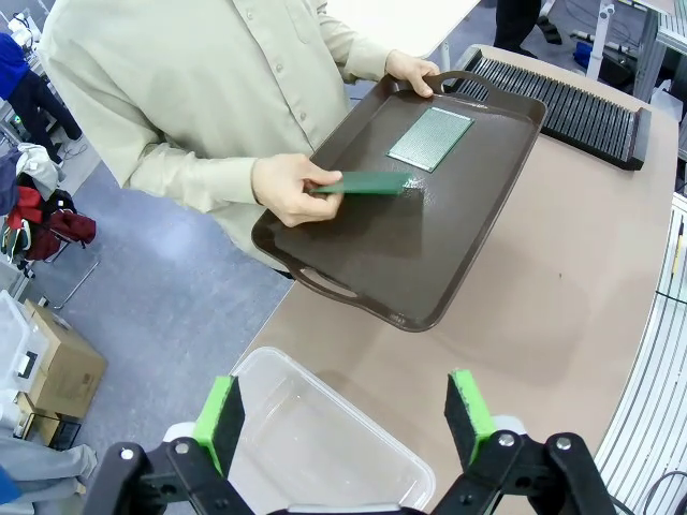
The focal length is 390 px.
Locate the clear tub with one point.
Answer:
(323, 440)

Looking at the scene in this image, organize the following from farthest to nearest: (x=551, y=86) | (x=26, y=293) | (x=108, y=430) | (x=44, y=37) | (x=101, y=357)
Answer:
(x=26, y=293)
(x=101, y=357)
(x=108, y=430)
(x=551, y=86)
(x=44, y=37)

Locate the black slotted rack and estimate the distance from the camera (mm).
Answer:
(564,99), 725 mm

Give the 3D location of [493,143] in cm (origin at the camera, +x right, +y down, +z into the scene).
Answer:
(21.6, -17.4, 51.7)

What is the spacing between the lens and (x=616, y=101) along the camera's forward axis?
699 millimetres

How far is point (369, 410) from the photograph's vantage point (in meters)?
0.57

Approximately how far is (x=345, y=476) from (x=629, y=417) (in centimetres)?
55.1

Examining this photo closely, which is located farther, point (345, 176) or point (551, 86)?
point (551, 86)

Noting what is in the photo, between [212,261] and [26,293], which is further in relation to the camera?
[26,293]

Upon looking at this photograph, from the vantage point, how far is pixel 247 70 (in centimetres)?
49.9

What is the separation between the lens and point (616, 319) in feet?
1.74

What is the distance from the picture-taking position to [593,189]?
25.16 inches

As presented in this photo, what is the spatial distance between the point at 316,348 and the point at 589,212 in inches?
22.06

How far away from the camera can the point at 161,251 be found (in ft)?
6.55

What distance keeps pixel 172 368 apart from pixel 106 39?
5.243 feet

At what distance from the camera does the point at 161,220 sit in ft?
6.90

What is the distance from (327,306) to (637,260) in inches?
22.60

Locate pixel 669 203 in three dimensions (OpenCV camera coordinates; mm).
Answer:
(659, -121, 581)

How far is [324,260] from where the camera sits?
0.50 meters
